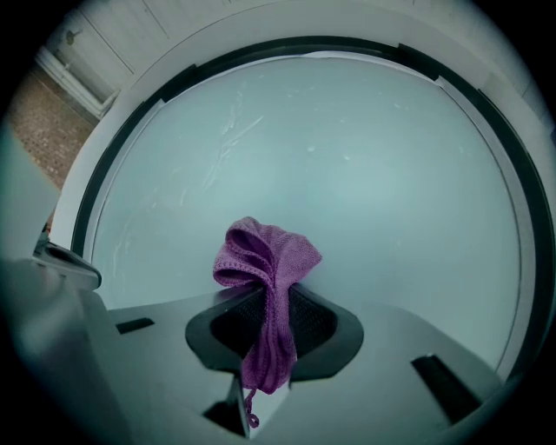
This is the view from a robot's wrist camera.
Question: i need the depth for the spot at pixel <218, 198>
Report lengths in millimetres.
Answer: Depth: 172 millimetres.

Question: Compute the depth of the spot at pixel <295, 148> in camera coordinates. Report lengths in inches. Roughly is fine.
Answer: 7 inches.

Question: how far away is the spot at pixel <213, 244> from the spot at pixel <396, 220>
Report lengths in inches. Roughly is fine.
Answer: The distance is about 9 inches.

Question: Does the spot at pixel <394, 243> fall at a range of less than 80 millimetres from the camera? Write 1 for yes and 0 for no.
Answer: 0

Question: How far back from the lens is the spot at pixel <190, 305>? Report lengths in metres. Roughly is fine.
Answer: 0.13 metres.

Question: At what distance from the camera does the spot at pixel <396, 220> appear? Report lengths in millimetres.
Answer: 118 millimetres.

